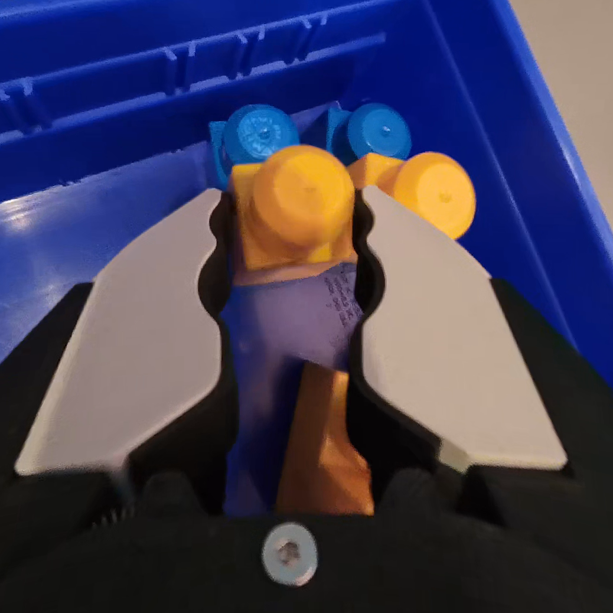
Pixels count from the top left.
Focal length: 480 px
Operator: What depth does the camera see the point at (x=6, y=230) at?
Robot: Approximately 183 mm.
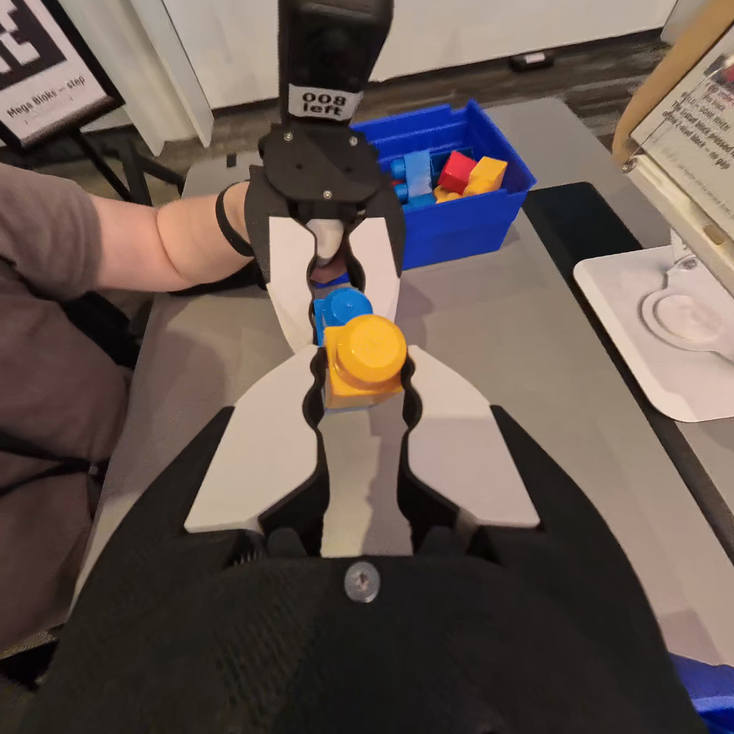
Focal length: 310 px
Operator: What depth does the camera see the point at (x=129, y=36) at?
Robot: Approximately 1775 mm.
